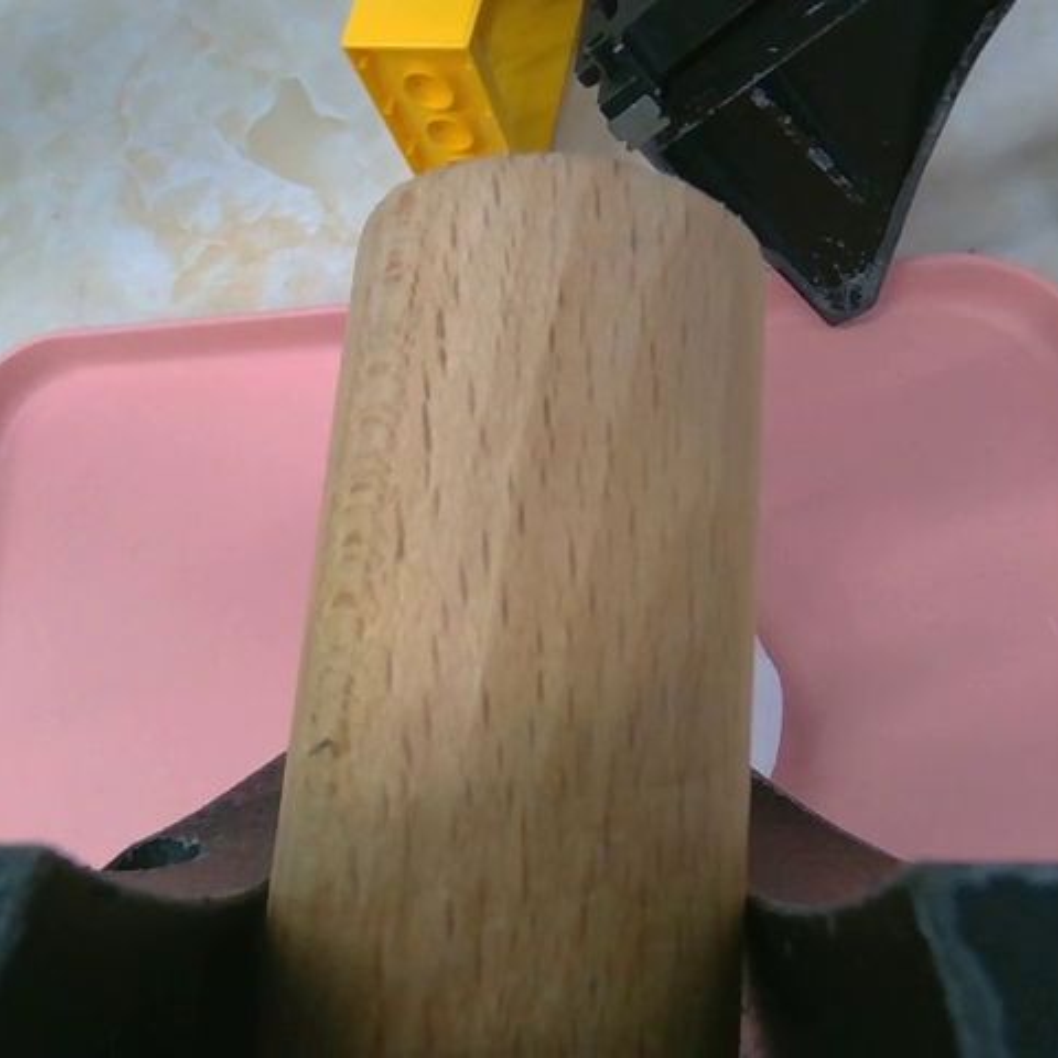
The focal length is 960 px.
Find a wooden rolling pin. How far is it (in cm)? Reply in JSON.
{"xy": [508, 909], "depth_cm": 5.3}
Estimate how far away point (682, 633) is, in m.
0.062
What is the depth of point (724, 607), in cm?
6.6
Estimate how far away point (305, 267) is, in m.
0.280
